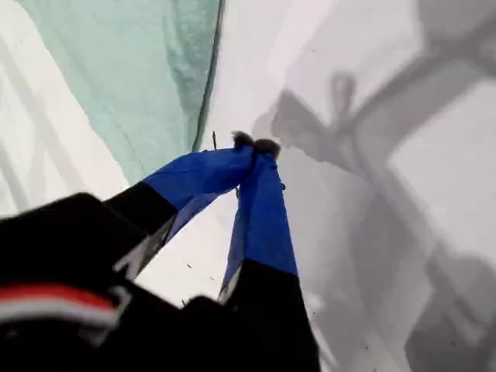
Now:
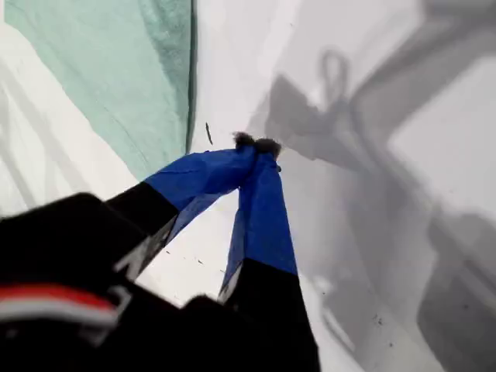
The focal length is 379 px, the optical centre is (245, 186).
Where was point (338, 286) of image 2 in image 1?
[330, 307]
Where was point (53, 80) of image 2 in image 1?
[54, 67]
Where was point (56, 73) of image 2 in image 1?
[59, 61]
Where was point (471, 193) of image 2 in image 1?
[472, 239]
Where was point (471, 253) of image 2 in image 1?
[464, 294]
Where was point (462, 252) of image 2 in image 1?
[456, 292]
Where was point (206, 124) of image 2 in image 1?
[213, 132]
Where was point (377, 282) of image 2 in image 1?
[370, 310]
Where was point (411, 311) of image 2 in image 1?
[400, 341]
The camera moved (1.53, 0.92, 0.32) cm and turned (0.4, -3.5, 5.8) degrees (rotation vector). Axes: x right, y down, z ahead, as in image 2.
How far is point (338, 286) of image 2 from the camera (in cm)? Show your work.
In image 1: (330, 307)
Lens distortion: small
Corrected for the turn = (330, 307) rotated by (-0.4, 3.5, -5.8) degrees = (367, 301)
Disparity in x = 367 - 338 = 29 px
Pixels from centre = 367 - 245 = 122 px
Depth = (focal length · move right - pixels from centre · move ahead) / disparity = (379 · 1.53 - 122 · 0.32) / 29 = (579.87 - 39.04) / 29 = 540.83 / 29 = 18.6 cm
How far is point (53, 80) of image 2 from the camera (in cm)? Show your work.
In image 1: (54, 67)
Lens distortion: small
Corrected for the turn = (54, 67) rotated by (-0.4, 3.5, -5.8) degrees = (72, 91)
Disparity in x = 72 - 53 = 19 px
Pixels from centre = 72 - 245 = -173 px
Depth = (focal length · move right - pixels from centre · move ahead) / disparity = (379 · 1.53 - (-173) · 0.32) / 19 = (579.87 - (-55.36)) / 19 = 635.23 / 19 = 33.4 cm
